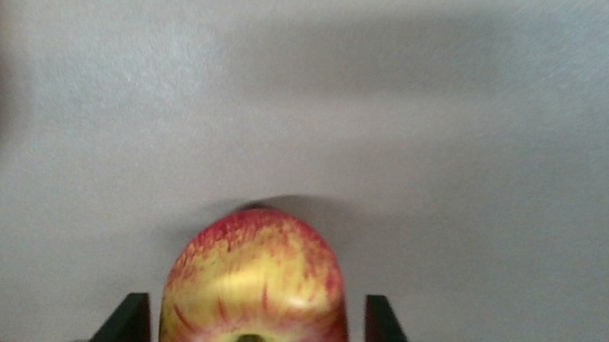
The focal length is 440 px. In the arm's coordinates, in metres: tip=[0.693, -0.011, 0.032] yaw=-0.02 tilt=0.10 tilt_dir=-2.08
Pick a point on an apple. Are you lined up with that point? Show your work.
Apple: at (254, 317)
Going straight down, the gripper lands at: (256, 323)
Gap right in the image ≈ 0.003 m
Gap up in the image ≈ 0.018 m
Image right, in the arm's axes = (cos(yaw), sin(yaw)) = (cos(-0.02), sin(-0.02)) = (1.000, -0.020)
Image up, in the arm's axes = (-sin(yaw), cos(yaw)) = (0.020, 1.000)
Move = gap right × image right + gap up × image up = 0.003 × (1.000, -0.020) + 0.018 × (0.020, 1.000) = (0.003, 0.018) m
New position = tip + move = (0.693, -0.011) + (0.003, 0.018) = (0.696, 0.007) m
Distance to move = √(0.003² + 0.018²) = 0.018 m
Lined up (within 0.02 m)? 0.018 < 0.02, so yes
